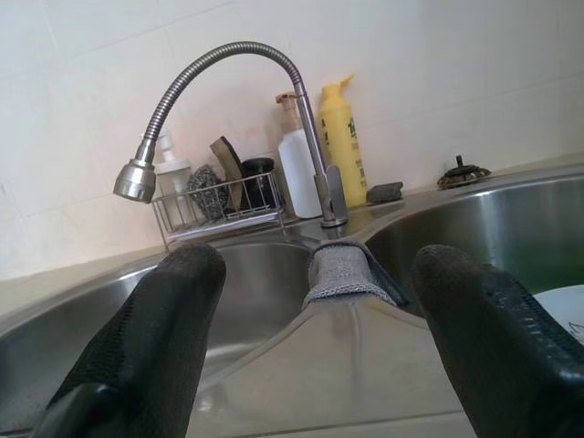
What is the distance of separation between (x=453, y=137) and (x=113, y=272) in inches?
22.55

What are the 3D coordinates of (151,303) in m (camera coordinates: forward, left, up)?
(0.069, 0.027, -0.016)

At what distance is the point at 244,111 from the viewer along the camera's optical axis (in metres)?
0.613

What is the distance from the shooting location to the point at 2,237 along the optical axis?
72.0cm

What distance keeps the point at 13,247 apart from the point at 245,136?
51.6cm

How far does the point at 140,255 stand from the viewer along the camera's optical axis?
0.632m

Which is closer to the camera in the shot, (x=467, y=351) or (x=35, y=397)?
(x=467, y=351)

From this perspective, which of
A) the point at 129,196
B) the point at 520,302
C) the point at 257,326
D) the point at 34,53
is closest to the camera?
the point at 520,302

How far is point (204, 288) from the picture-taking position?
0.292ft

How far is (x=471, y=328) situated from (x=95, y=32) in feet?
2.420

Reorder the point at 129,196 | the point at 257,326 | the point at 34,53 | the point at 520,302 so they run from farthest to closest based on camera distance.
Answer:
the point at 34,53
the point at 257,326
the point at 129,196
the point at 520,302

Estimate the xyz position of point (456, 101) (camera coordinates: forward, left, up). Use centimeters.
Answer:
(57.4, -25.3, 18.1)

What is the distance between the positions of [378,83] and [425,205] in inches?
8.27

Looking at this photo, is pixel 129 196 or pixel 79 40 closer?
pixel 129 196

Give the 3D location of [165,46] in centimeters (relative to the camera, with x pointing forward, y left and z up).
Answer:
(60.8, 21.2, 28.2)

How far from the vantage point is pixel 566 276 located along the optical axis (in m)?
0.478

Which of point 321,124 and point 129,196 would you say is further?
point 321,124

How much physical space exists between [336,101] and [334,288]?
350 mm

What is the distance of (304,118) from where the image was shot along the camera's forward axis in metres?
0.489

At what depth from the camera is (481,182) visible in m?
0.533

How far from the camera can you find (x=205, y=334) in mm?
92

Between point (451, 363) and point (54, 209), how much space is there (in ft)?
2.564

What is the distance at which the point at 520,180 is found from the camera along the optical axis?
1.637 feet
